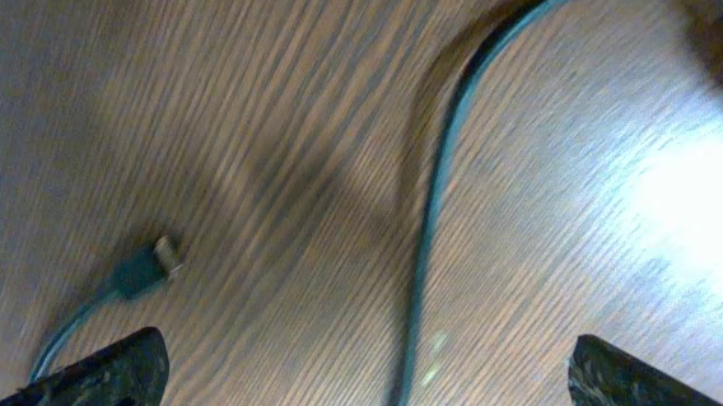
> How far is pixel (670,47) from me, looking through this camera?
4.8 inches.
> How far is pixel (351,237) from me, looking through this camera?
5.8 inches.
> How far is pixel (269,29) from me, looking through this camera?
5.3 inches.
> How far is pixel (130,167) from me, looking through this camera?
5.9 inches.
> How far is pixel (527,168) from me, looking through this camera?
5.3 inches.
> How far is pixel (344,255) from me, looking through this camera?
5.9 inches.
